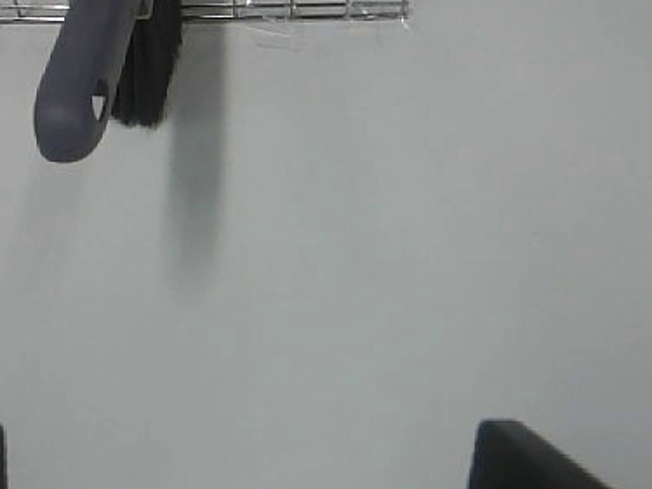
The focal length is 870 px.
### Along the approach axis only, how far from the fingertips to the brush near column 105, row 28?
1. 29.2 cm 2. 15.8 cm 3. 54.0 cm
1.

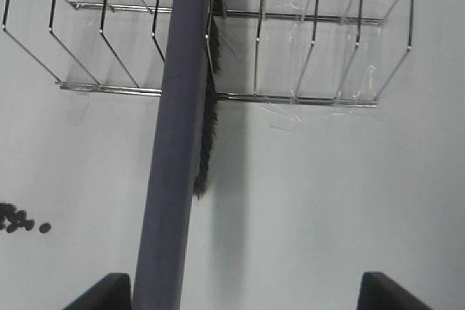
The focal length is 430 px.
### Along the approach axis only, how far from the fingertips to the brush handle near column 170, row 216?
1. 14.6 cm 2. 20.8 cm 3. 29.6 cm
1.

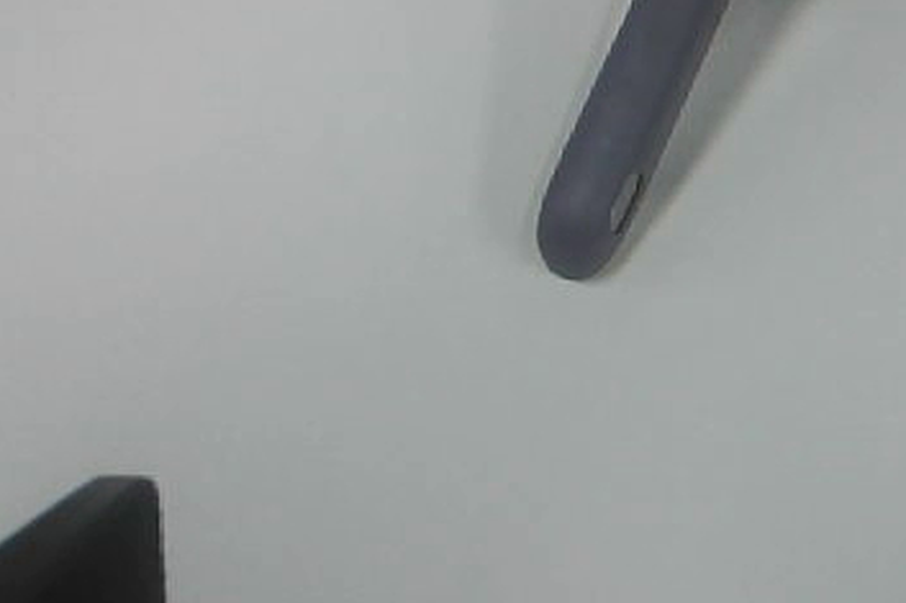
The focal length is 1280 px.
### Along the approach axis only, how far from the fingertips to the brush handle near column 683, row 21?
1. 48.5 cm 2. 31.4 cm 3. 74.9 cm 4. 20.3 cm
2.

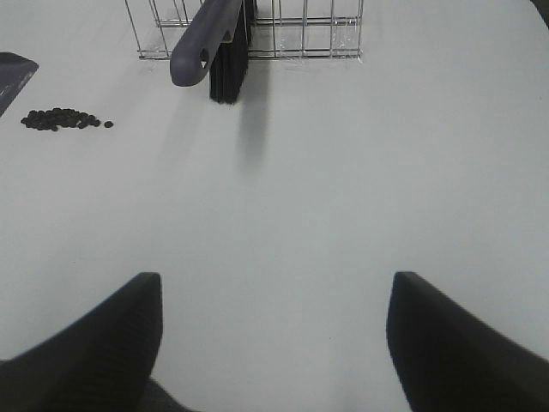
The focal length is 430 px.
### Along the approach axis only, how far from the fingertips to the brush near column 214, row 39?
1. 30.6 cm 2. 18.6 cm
1.

